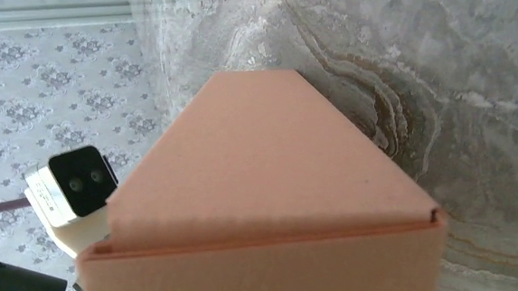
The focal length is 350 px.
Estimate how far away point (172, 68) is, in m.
0.449
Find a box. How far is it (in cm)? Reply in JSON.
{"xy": [270, 287], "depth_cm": 4.6}
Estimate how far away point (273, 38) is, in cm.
18.9
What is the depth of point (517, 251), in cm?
9.4
